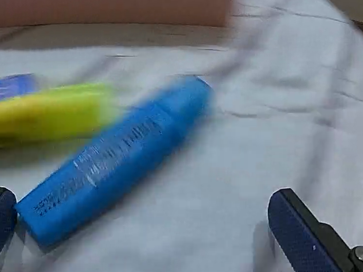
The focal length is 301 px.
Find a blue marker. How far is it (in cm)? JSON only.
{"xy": [117, 157], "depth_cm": 11.3}
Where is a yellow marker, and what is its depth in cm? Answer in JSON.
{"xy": [10, 123], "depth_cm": 12.1}
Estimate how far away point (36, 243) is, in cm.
10.2
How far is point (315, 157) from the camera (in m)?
0.131
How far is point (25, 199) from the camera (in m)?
0.103
